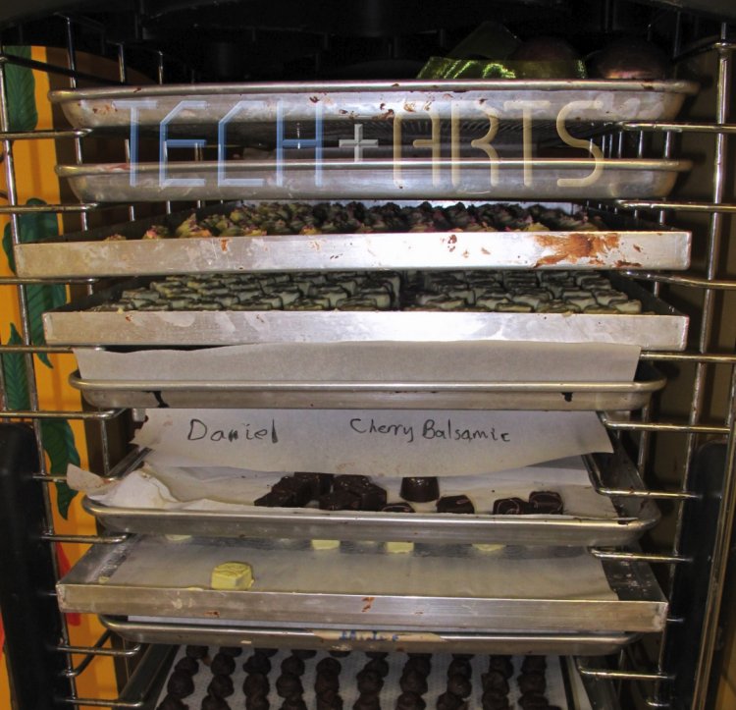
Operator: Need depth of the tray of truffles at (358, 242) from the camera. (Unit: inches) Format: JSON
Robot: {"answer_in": 29.4}
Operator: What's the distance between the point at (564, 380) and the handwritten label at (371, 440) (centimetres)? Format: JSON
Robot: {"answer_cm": 16.6}
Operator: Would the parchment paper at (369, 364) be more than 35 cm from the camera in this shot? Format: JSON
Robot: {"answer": true}
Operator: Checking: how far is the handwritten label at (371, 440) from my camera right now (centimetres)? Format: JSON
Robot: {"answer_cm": 84.8}
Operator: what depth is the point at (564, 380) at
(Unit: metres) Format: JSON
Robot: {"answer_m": 0.762}
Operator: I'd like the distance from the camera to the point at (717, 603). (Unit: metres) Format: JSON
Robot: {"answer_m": 0.762}
